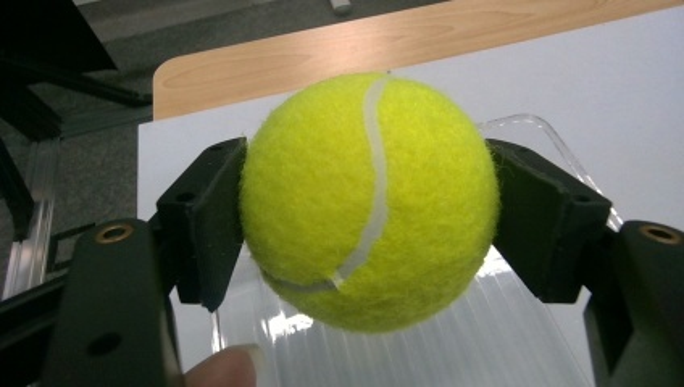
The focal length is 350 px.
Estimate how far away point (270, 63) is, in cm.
33.0
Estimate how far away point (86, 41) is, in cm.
99.8
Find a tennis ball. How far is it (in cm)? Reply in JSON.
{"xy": [368, 189], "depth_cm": 7.7}
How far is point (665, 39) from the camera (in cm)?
29.4
